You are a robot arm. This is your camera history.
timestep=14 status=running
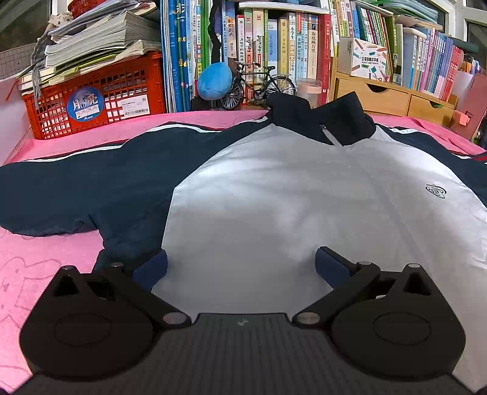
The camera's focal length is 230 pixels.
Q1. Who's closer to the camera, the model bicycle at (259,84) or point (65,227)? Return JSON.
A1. {"value": "point (65,227)"}

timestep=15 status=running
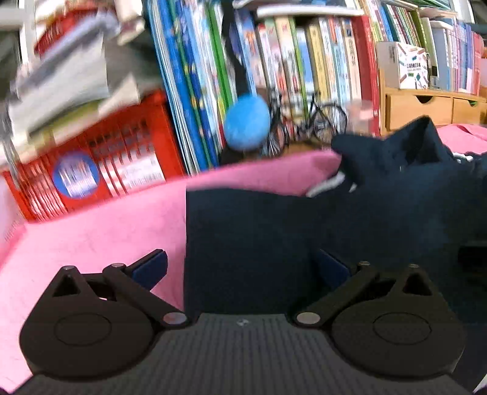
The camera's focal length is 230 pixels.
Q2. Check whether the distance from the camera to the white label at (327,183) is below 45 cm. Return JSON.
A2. {"value": true}

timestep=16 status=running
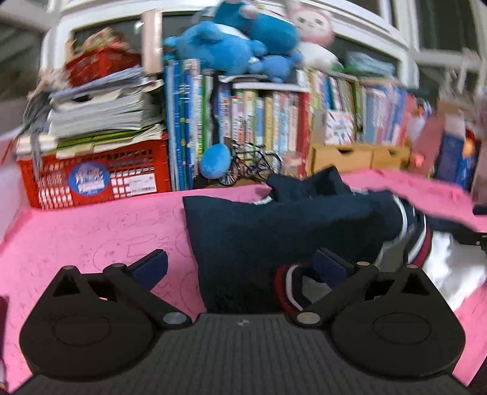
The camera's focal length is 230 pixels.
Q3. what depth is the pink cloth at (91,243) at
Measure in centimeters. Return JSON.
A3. {"value_cm": 31.1}

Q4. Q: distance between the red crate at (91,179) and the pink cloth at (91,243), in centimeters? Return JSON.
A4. {"value_cm": 16.1}

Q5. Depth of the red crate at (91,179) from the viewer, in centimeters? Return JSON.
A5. {"value_cm": 40.3}

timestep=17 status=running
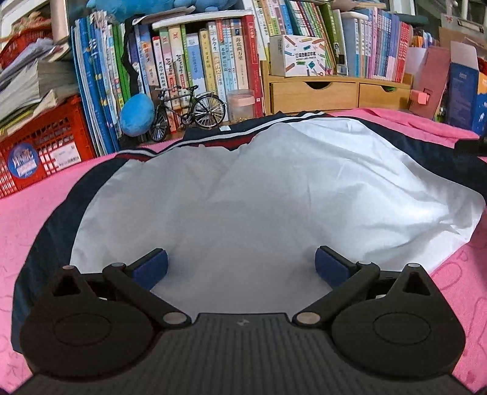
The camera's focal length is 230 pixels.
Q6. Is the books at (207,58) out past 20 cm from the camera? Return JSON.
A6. {"value": true}

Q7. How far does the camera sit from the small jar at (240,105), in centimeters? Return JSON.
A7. {"value_cm": 42.3}

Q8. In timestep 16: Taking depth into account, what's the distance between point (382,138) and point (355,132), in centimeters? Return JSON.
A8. {"value_cm": 11.5}

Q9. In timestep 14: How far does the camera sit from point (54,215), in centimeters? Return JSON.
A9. {"value_cm": 17.9}

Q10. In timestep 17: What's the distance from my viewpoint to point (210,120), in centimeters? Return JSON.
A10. {"value_cm": 42.2}

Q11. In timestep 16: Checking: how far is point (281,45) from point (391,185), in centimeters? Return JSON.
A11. {"value_cm": 49.0}

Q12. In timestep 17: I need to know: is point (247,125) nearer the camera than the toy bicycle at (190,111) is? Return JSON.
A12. {"value": true}

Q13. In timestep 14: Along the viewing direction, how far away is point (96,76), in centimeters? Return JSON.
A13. {"value_cm": 33.3}

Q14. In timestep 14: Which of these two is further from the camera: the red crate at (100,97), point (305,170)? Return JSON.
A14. {"value": "red crate at (100,97)"}

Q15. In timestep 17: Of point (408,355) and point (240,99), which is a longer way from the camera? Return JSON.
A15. {"value": "point (240,99)"}

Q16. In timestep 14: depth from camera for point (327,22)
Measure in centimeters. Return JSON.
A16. {"value_cm": 34.8}

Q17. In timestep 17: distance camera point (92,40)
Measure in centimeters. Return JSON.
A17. {"value_cm": 26.1}

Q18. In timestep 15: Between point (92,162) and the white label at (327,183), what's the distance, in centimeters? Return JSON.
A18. {"value_cm": 32.4}

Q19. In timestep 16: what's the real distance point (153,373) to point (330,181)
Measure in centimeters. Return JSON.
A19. {"value_cm": 46.4}

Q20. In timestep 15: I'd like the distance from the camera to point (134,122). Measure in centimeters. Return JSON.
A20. {"value_cm": 27.2}

